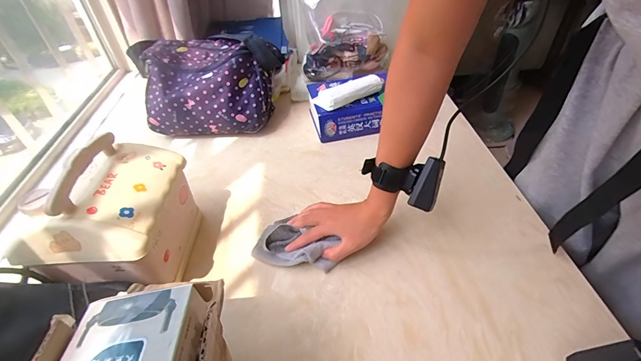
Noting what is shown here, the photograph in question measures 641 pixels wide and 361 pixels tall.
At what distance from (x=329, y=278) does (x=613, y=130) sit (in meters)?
0.39

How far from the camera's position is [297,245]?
490 mm

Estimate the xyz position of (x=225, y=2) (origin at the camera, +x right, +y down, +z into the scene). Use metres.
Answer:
(-0.261, -0.489, 0.910)

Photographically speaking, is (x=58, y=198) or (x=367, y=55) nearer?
(x=58, y=198)

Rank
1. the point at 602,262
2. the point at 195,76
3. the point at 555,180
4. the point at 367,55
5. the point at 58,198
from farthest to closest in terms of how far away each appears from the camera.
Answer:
1. the point at 367,55
2. the point at 195,76
3. the point at 555,180
4. the point at 602,262
5. the point at 58,198

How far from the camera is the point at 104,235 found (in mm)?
364

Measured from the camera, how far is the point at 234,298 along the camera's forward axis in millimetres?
456

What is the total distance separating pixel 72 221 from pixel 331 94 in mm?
481

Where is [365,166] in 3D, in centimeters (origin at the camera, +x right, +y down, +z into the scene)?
(6.1, -1.9, 44.4)

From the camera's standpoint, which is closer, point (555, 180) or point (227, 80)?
point (555, 180)

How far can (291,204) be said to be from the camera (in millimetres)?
585

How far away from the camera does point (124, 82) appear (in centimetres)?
97.5

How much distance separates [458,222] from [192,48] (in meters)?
0.68

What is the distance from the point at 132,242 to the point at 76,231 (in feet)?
0.19

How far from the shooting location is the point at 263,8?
965mm

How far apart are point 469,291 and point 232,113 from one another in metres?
0.55

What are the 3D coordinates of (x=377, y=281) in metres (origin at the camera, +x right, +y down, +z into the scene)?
(0.079, 0.141, 0.460)

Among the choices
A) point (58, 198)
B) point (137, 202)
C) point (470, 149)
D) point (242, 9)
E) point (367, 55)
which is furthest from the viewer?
point (242, 9)

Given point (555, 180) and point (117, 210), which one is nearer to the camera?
point (117, 210)

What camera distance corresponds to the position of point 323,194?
1.982 ft

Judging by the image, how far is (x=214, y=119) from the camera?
2.313 feet

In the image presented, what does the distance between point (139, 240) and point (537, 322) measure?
0.49 metres

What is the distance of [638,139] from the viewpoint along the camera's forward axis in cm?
36.5
